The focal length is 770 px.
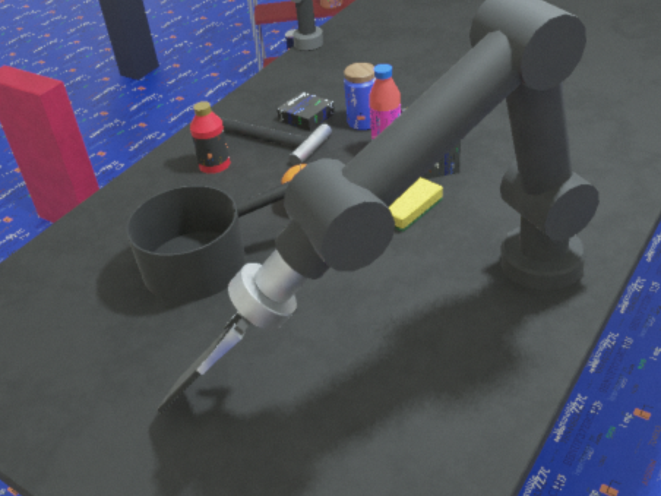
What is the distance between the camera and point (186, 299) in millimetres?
1142

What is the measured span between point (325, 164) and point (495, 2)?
0.27 m

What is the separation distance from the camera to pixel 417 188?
1262 millimetres

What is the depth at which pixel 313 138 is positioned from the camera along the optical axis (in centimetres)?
141.3

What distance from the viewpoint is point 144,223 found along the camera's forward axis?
3.930ft

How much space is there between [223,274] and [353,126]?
0.47 m

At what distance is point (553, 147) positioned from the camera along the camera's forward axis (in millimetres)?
957

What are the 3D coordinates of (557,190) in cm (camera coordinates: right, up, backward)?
(29.0, 7.4, -100.0)

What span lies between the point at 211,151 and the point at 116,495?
2.174 feet

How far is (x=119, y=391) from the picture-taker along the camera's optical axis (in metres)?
1.02

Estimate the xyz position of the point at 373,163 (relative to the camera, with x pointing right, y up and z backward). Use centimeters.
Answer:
(4.5, 9.0, -81.6)

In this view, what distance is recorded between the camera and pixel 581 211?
3.380 feet

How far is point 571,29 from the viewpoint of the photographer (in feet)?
2.76

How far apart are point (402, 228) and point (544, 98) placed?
372mm

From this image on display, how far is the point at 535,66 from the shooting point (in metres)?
0.85

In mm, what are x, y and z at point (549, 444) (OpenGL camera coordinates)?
(519, -466, -1884)
